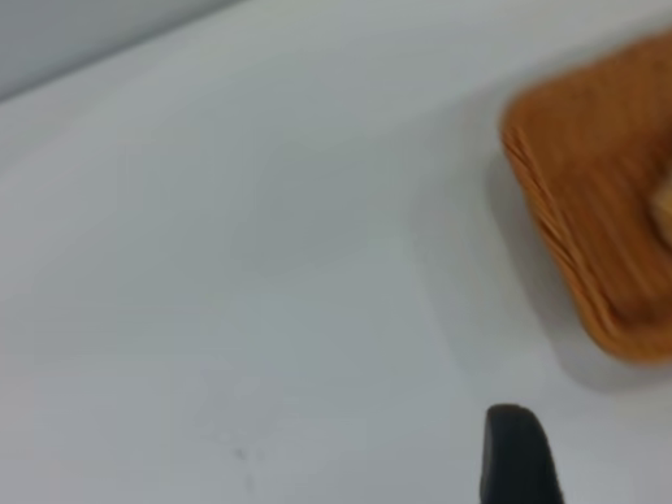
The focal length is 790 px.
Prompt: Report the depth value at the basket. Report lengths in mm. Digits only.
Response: 568

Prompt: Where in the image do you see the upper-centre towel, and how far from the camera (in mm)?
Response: no upper-centre towel in this image

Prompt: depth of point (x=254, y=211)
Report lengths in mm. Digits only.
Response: 630

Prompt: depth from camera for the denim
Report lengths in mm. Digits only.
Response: not in the image

